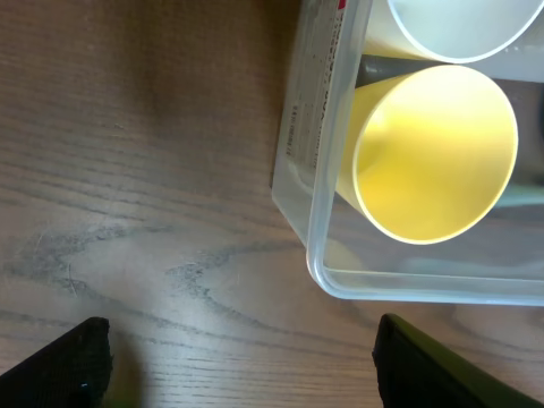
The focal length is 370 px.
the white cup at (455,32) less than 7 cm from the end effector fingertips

No

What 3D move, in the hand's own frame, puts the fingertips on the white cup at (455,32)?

8.8 cm to the right, 7.0 cm up, 9.0 cm forward

